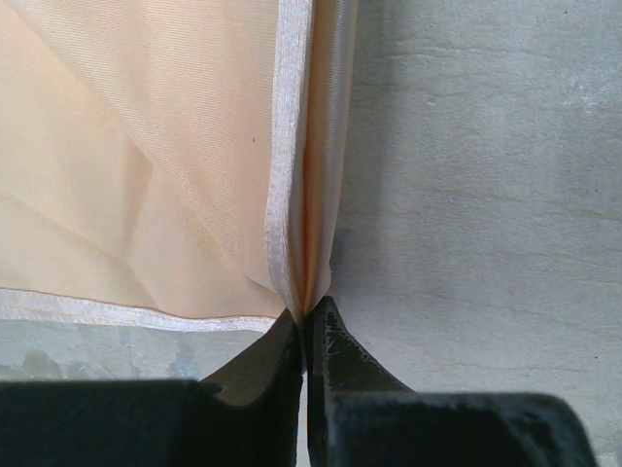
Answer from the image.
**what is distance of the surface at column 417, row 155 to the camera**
I'd estimate 13.4cm.

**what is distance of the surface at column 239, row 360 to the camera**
I'd estimate 9.2cm.

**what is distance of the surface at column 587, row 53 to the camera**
I'd estimate 11.4cm.

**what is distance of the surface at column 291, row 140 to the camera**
I'd estimate 13.6cm.

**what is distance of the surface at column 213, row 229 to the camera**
I'd estimate 15.7cm.

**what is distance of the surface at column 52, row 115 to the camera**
I'd estimate 15.1cm.

